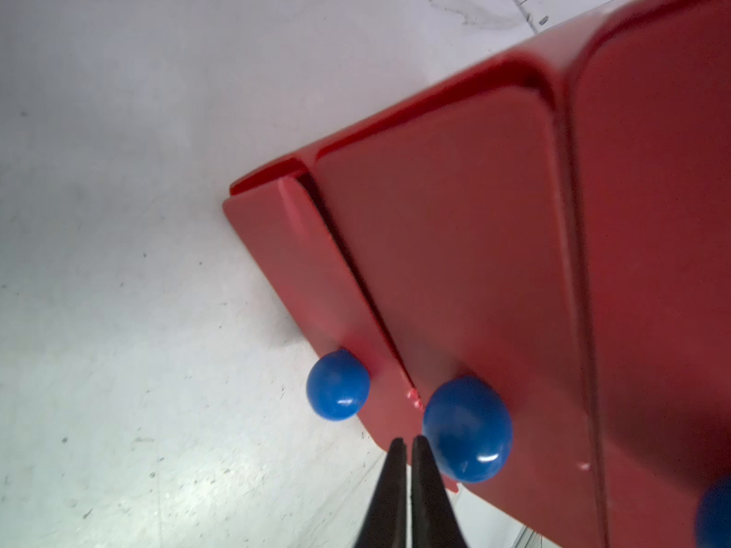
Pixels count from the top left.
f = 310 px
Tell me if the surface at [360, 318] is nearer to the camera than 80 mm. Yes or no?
no
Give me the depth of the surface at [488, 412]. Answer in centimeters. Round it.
10
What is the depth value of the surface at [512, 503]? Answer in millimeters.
136
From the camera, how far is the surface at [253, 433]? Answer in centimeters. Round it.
17
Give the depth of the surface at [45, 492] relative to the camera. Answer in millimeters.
121
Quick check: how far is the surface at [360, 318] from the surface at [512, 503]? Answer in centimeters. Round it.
11
